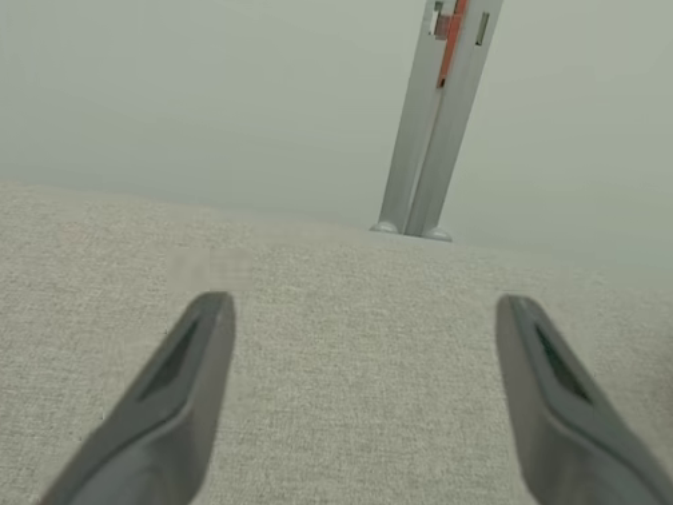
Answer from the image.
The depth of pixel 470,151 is 786 mm.
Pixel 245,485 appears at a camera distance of 247 mm.
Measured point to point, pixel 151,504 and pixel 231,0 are 697 mm apart.
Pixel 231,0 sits 697 mm from the camera.
